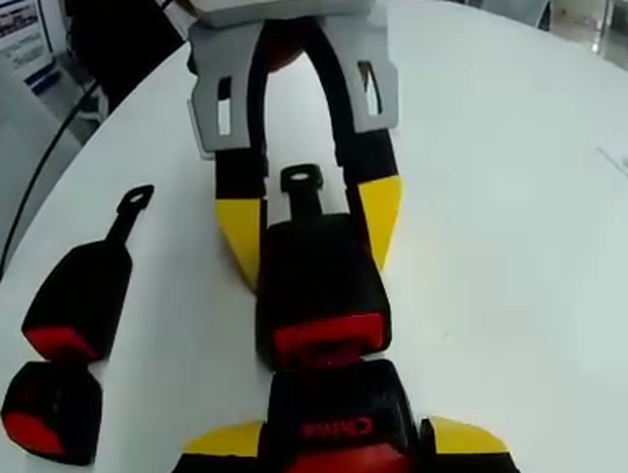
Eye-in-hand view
The surface at column 409, row 183 lies at a distance from the surface at column 200, row 390 of about 179mm.
The estimated depth of the surface at column 200, row 390 from the camera is 136mm.
The surface at column 174, row 334 appears at a camera distance of 159mm.
From the viewpoint of this photo, the surface at column 48, row 202 is 290mm away.
The surface at column 318, row 419 is at a depth of 98mm.
A straight line from the surface at column 174, row 334 to the surface at column 318, row 419 would be 95mm long.
